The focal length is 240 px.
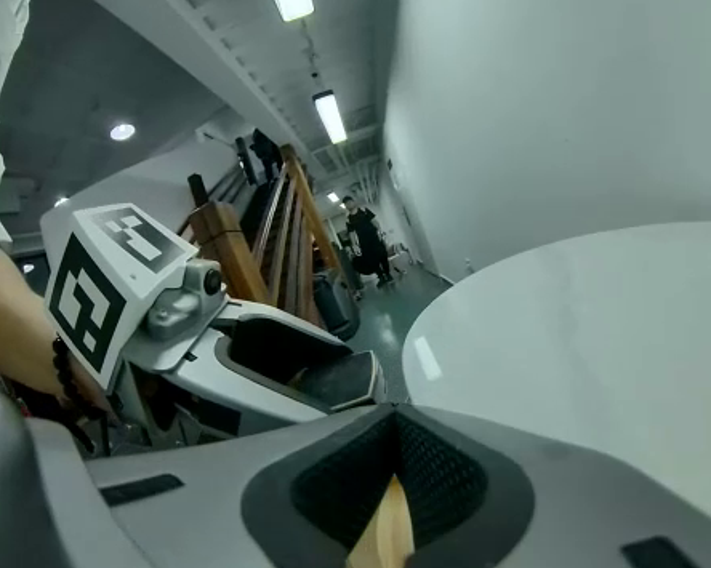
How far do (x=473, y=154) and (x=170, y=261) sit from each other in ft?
4.54

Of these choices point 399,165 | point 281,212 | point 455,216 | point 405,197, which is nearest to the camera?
point 455,216

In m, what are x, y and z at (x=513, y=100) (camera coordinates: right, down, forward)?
(0.523, -0.660, 0.619)

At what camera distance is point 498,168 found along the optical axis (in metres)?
0.93

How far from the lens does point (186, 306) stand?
136mm

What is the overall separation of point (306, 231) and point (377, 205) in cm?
236.3

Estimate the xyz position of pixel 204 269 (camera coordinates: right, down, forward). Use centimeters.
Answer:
(-10.1, -1.0, 15.3)

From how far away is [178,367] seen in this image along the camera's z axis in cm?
10.9

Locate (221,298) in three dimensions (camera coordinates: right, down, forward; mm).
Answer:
(-99, 10, 173)

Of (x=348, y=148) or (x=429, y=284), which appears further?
(x=348, y=148)

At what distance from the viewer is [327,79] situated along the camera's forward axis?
7.333 ft

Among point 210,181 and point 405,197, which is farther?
point 210,181

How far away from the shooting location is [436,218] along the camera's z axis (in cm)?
235.9

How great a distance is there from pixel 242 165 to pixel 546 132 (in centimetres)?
645.5

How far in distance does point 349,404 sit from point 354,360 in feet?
0.16

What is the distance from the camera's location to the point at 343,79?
231.5 centimetres

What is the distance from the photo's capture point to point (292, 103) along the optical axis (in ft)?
8.22

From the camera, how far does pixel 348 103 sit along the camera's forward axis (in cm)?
285.2

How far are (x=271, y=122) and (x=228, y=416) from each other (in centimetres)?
308.0

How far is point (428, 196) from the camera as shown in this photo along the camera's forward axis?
2316 mm

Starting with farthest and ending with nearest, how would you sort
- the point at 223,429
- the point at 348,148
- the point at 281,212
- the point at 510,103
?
the point at 348,148 > the point at 281,212 > the point at 510,103 > the point at 223,429

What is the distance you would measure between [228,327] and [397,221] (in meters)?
4.70

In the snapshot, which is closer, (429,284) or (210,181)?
(429,284)
